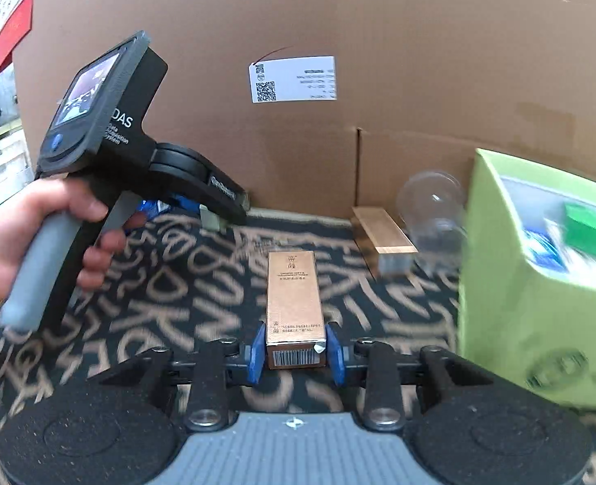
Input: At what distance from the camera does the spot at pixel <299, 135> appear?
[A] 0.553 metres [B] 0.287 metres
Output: B
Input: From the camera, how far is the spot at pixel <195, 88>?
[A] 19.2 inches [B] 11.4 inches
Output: B
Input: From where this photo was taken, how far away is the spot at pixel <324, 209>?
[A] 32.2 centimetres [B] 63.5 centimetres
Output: A
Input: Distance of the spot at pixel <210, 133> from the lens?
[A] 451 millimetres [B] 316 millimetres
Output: B
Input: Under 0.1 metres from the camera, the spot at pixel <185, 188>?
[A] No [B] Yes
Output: A
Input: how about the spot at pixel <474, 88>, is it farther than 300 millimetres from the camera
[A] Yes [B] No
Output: B
